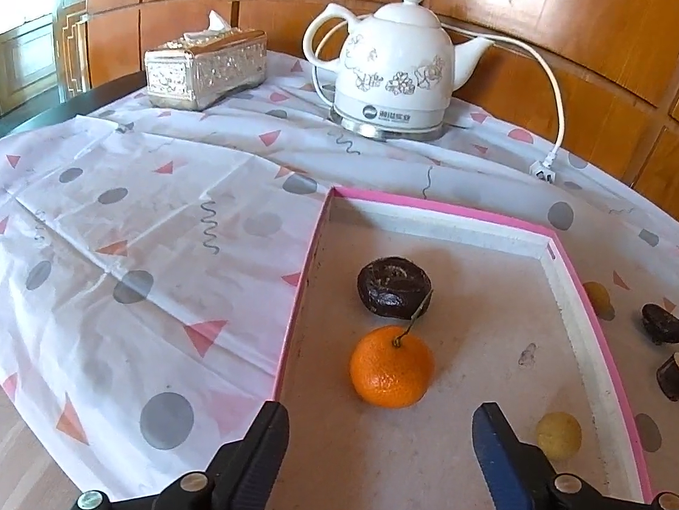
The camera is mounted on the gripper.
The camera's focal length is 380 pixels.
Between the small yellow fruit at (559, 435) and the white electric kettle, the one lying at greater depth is the white electric kettle.
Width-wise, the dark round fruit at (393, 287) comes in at 0.045 m.
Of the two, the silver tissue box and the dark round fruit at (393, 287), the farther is the silver tissue box.
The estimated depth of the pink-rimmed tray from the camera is 0.206 m.
